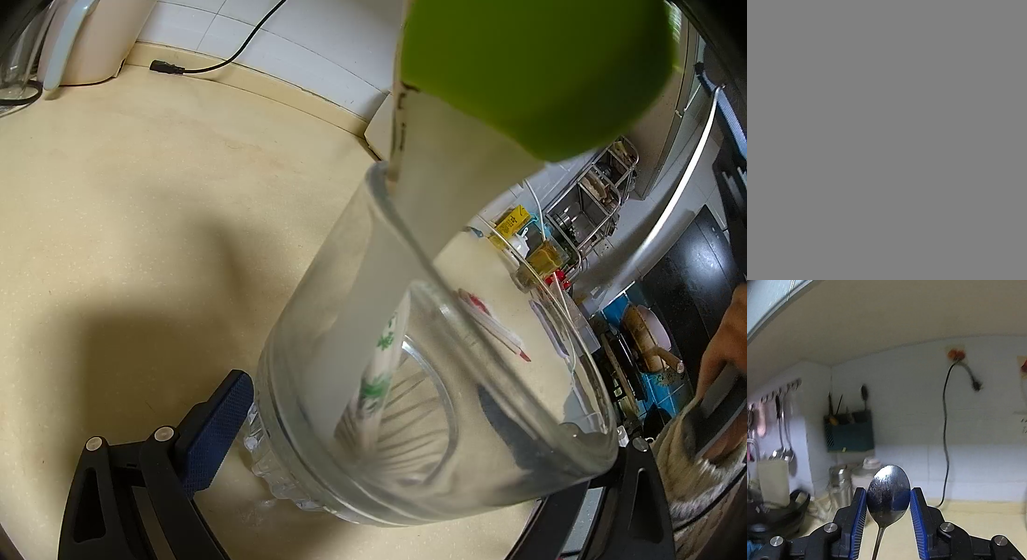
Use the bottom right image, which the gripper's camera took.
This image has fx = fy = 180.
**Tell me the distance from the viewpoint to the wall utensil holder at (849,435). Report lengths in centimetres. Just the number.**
73.7

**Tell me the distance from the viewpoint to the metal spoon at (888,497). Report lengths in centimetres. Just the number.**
10.7

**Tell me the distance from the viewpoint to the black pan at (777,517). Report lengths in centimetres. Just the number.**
43.6

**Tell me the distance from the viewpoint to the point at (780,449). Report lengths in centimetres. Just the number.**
79.9

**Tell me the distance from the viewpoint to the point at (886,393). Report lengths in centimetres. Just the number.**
74.8

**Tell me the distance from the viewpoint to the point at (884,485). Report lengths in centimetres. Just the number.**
11.0

